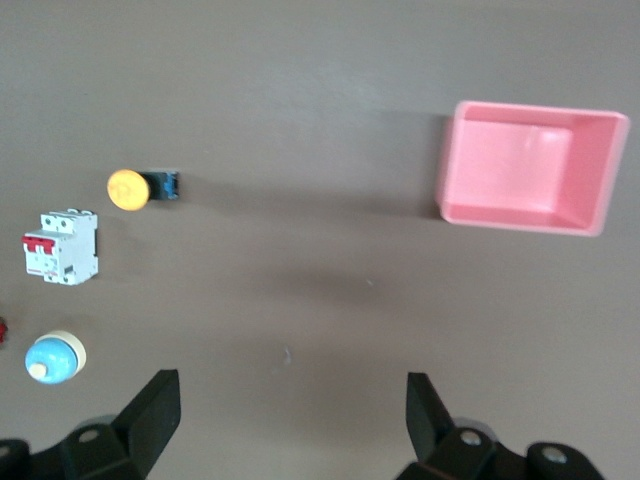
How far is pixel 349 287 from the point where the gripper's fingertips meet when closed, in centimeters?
29.8

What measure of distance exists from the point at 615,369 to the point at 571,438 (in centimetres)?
10.5

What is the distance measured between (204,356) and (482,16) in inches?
19.54

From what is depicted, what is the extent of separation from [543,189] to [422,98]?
0.545ft

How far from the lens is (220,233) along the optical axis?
1.483 ft

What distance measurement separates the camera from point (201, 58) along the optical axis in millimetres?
411

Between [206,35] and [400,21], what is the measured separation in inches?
7.98

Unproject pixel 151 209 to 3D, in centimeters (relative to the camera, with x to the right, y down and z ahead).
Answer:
(-20.0, -3.7, 45.0)

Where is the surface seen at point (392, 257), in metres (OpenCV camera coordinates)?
(0.081, 0.018, 0.448)

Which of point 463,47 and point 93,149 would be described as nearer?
point 463,47

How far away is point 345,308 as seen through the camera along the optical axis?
0.464 m

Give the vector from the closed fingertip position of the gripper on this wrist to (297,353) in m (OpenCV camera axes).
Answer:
(-0.020, 0.079, 0.316)

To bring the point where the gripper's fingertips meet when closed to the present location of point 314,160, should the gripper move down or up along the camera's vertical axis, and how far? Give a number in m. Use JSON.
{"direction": "up", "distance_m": 0.149}

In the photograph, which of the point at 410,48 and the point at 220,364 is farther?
the point at 220,364

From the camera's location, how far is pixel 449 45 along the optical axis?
0.395 m

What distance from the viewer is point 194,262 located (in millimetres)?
462

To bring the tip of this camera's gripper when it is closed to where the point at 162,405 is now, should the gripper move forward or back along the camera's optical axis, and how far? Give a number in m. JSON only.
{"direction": "back", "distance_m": 0.030}

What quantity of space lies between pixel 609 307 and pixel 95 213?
2.014ft

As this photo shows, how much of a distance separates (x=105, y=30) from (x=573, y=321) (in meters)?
0.619

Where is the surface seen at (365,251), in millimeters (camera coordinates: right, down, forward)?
(50, 11, 448)

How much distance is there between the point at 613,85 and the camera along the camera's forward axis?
39.6 cm

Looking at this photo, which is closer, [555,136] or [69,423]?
[555,136]

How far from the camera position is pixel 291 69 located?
0.408 metres

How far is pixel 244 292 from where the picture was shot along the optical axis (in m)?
0.466

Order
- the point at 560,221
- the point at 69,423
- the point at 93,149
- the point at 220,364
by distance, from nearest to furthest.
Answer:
the point at 560,221
the point at 93,149
the point at 220,364
the point at 69,423

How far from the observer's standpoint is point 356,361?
18.84 inches

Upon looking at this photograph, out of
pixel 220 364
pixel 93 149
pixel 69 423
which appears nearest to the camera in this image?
pixel 93 149
